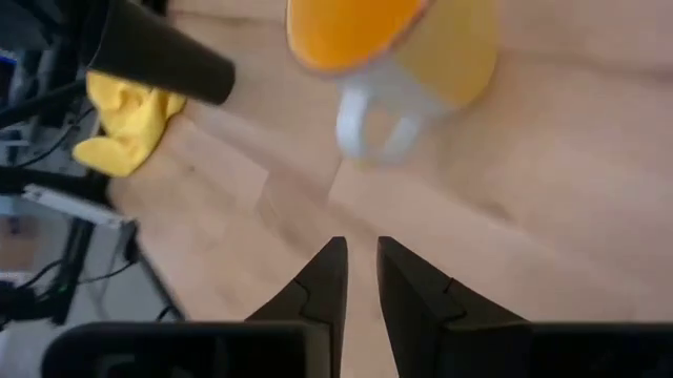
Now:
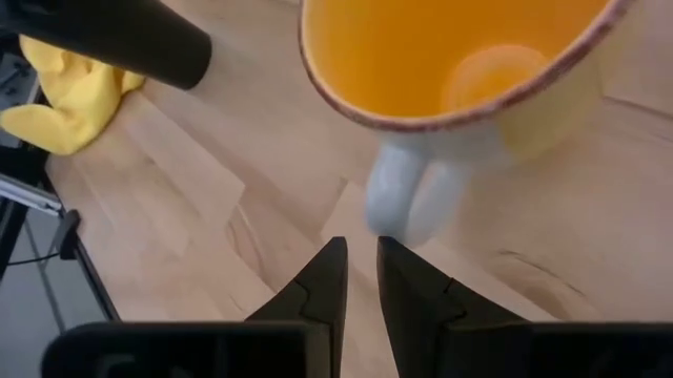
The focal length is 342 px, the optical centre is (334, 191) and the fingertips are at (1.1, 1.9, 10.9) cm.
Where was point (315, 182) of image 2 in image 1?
[321, 158]
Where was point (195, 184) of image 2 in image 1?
[229, 178]
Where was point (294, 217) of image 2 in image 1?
[307, 189]
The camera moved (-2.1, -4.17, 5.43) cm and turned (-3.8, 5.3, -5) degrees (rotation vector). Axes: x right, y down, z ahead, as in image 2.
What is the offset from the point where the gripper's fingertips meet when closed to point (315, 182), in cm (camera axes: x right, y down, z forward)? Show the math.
Match in image 1: (321, 158)
Lens distortion: small
Without the rotation = (321, 158) rotated by (3.8, -5.3, 5) degrees = (293, 132)
Disparity in y = 132 - 182 = -50 px
Pixels from centre = 132 - 191 = -59 px
Depth = (focal length × move down - pixels from centre × move ahead) / disparity = (342 × (-4.17) - (-59) × 5.43) / (-50) = (-1426.14 - (-320.37)) / (-50) = -1105.77 / (-50) = 22.1 cm
Right of the camera = (x - centre x) × depth / focal length = (315 - 334) × 22.1 / 342 = -1.2 cm
Down from the camera = (y - centre y) × depth / focal length = (182 - 191) × 22.1 / 342 = -0.6 cm
From the fingertips = (right, down, depth) - fingertips = (-1.2, -0.6, 22.1) - (1.1, 1.9, 10.9) = (-2.3, -2.5, 11.2) cm
Between the fingers? no
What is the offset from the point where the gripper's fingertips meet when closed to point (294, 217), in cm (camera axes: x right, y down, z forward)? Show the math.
Match in image 1: (307, 189)
Lens distortion: small
Without the rotation = (307, 189) rotated by (3.8, -5.3, 5) degrees = (276, 162)
Disparity in y = 162 - 217 = -55 px
Pixels from centre = 162 - 191 = -29 px
Depth = (focal length × move down - pixels from centre × move ahead) / disparity = (342 × (-4.17) - (-29) × 5.43) / (-55) = (-1426.14 - (-157.47)) / (-55) = -1268.67 / (-55) = 23.1 cm
Right of the camera = (x - centre x) × depth / focal length = (294 - 334) × 23.1 / 342 = -2.7 cm
Down from the camera = (y - centre y) × depth / focal length = (217 - 191) × 23.1 / 342 = 1.8 cm
From the fingertips = (right, down, depth) - fingertips = (-2.7, 1.8, 23.1) - (1.1, 1.9, 10.9) = (-3.8, -0.1, 12.2) cm
Between the fingers? no
